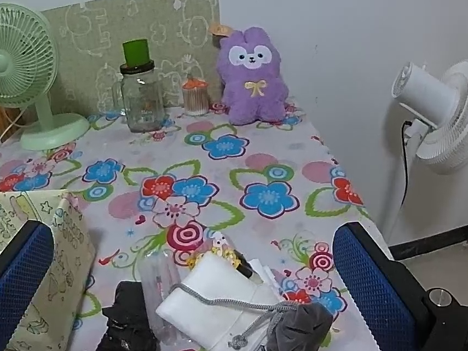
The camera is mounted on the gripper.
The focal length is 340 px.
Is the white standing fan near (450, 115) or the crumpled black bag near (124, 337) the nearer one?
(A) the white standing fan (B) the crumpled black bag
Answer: B
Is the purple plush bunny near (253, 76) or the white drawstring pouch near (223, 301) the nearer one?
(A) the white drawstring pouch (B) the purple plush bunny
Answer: A
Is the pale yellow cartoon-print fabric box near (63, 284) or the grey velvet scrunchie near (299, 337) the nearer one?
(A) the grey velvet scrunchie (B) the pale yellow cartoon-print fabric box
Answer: A
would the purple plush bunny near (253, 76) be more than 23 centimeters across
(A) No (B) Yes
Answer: A
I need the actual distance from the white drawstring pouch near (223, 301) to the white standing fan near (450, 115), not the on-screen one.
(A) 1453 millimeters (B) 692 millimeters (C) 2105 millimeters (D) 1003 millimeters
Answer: B
